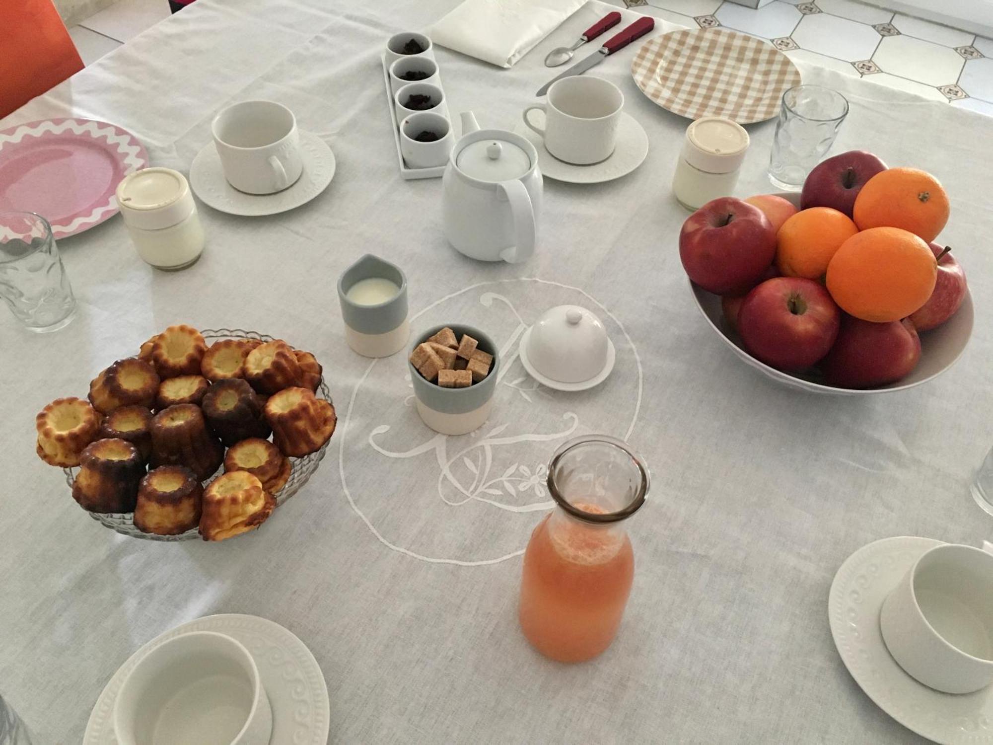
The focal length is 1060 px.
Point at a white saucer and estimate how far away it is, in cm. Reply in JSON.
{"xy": [265, 202], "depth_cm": 121.9}
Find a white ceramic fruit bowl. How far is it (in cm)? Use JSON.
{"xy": [926, 368], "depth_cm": 101.0}
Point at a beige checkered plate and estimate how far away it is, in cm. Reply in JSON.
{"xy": [714, 74], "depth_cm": 139.8}
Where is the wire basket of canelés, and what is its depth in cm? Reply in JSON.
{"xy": [191, 435], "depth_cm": 87.5}
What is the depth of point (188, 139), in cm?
130.1
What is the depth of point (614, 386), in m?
1.06
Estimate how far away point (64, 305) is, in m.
1.10
